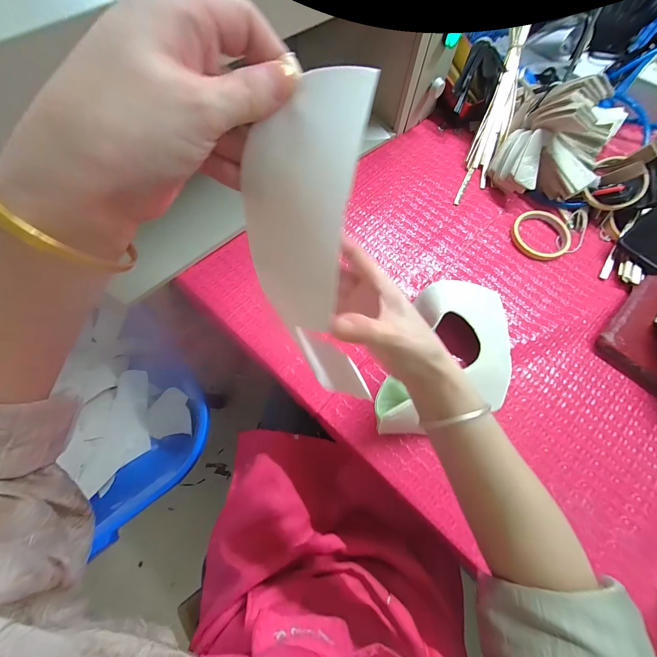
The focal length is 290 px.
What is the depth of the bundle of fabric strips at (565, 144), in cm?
45.6
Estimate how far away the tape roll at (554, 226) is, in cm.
46.8
